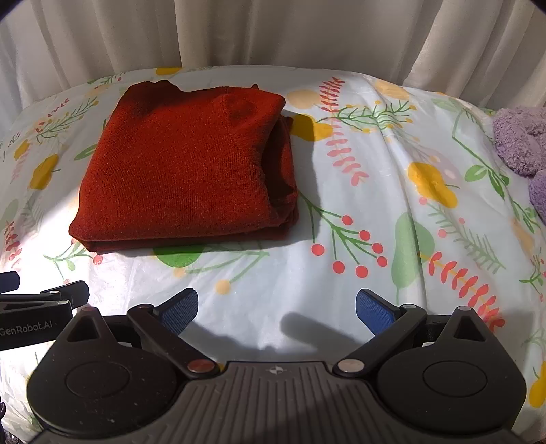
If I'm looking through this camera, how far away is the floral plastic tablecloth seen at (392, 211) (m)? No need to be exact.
approximately 0.25 m
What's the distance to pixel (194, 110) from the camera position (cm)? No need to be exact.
approximately 27 cm
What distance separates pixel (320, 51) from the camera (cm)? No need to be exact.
approximately 42 cm
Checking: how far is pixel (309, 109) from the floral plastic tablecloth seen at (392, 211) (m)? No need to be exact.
approximately 0.20 m
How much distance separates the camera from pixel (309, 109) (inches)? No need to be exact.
approximately 13 in
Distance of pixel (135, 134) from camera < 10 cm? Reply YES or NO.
NO
